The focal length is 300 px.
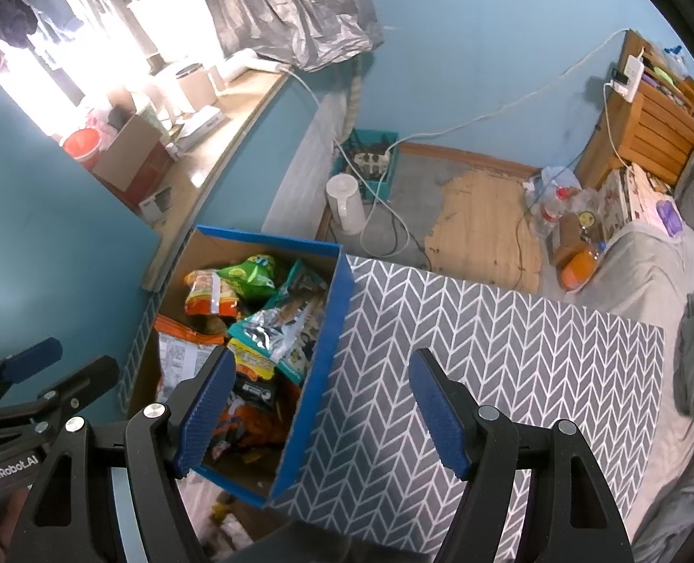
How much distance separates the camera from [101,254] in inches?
14.11

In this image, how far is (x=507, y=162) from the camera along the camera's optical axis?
122.3 centimetres

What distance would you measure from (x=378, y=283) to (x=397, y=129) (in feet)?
3.772

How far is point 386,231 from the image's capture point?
1.250 metres

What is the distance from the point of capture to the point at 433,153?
135.1cm

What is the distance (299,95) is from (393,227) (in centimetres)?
66.5

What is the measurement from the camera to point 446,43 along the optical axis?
80.1 centimetres

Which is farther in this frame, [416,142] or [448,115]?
[416,142]

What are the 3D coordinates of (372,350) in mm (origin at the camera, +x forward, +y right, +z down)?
(391, 34, 92)

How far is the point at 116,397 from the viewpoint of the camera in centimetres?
41.0

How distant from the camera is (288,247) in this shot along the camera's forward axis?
362 millimetres

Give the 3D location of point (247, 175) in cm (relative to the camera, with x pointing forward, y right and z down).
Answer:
(70.6, -25.5, -27.7)

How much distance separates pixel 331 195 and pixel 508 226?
0.790m

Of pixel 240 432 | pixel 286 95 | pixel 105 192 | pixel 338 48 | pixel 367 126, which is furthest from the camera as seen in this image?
pixel 367 126

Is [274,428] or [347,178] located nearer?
[274,428]

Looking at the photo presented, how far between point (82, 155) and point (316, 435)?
0.611m

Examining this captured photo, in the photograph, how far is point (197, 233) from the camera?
387 millimetres
